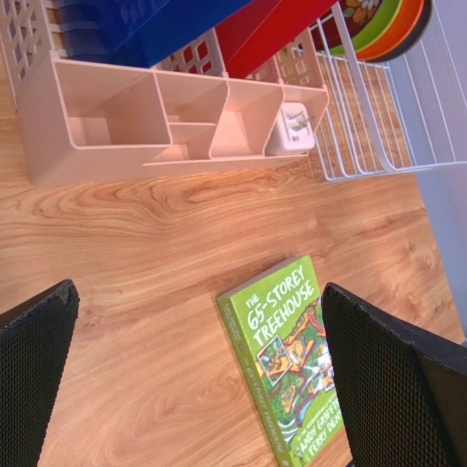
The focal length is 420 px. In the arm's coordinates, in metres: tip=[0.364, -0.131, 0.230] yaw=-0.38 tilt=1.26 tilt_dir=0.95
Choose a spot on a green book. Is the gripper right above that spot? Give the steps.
Green book: pixel (270, 307)
Spot straight below the gripper: (28, 331)
Offset right in the picture ~ 0.237 m
Offset up in the picture ~ 0.037 m
Picture right, in the arm's axes = (cos(yaw), sin(yaw)) = (cos(-0.38), sin(-0.38)) = (0.929, -0.371)
Picture up, in the arm's axes = (-sin(yaw), cos(yaw)) = (0.371, 0.929)
Move = offset right * picture right + offset up * picture up = 0.237 * (0.929, -0.371) + 0.037 * (0.371, 0.929) = (0.234, -0.054) m
Goal = tip + move = (0.364, -0.131) + (0.234, -0.054) = (0.598, -0.185) m
Length of the move = sqrt(0.234**2 + (-0.054)**2) = 0.240 m
Lined up (within 0.02 m)? 0.240 >= 0.02, so no
